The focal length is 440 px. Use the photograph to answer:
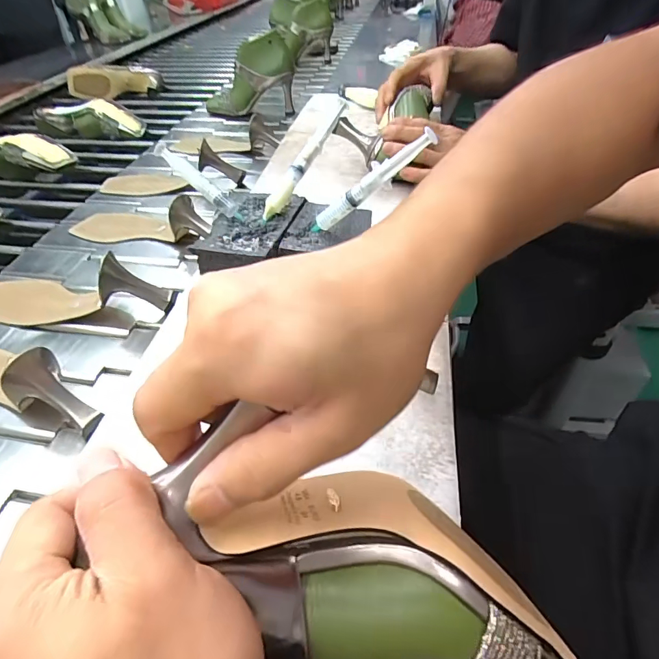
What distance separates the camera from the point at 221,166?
0.694 metres

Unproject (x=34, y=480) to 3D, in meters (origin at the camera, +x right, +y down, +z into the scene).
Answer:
(-0.232, 0.119, 0.344)

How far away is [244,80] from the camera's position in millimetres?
934

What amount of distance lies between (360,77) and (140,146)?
68.5 centimetres

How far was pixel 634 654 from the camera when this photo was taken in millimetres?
289

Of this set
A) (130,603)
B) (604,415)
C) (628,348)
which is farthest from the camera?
(604,415)

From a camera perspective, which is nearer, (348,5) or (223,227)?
(223,227)

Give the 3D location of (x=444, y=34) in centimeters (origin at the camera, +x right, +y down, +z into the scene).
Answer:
(55.6, -142.4, 210.9)

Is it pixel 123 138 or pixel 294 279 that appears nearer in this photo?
pixel 294 279

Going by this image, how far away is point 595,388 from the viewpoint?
93.8cm

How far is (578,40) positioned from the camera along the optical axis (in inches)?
24.25

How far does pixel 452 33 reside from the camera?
2.078 m

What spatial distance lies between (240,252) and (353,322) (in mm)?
280

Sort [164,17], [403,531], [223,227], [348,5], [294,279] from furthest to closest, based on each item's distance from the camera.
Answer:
1. [348,5]
2. [164,17]
3. [223,227]
4. [403,531]
5. [294,279]

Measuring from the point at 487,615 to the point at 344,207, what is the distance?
1.072 ft

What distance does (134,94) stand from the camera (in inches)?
43.10

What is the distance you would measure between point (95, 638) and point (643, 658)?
343mm

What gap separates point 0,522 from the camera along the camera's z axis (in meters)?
0.320

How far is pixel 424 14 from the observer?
1.640 metres

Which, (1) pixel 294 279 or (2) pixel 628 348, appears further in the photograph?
(2) pixel 628 348

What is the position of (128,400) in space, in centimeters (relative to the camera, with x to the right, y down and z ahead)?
(-18.4, 6.5, 40.0)

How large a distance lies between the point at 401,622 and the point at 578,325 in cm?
72.9

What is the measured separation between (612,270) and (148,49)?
1.567 metres
